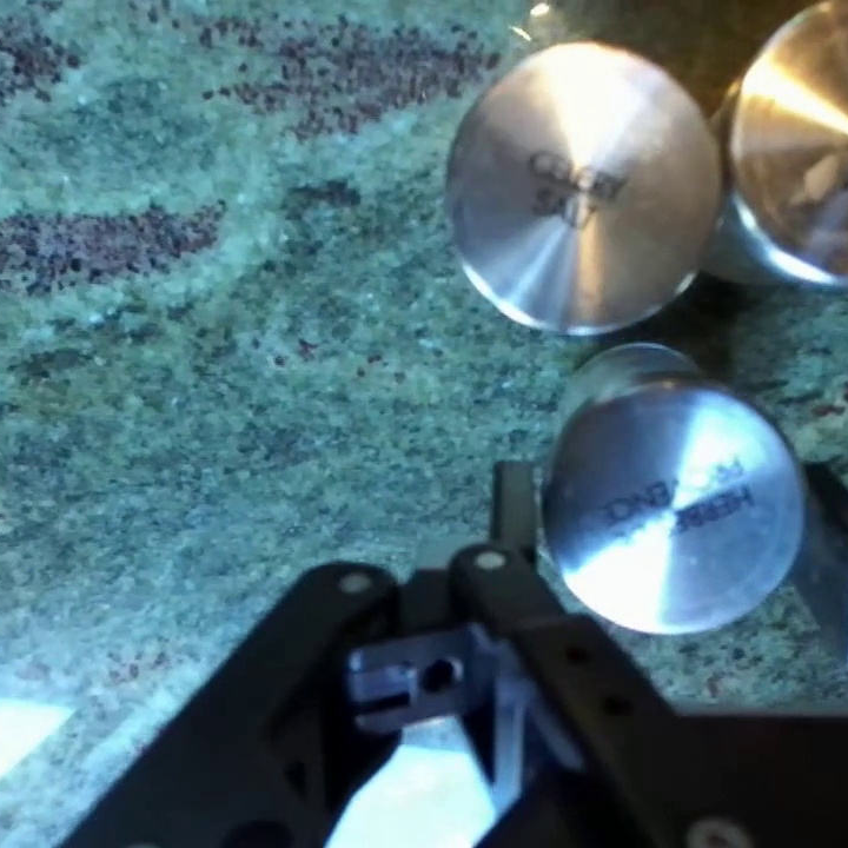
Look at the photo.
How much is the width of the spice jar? Just about 47mm.
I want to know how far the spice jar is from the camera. Depth: 155mm.
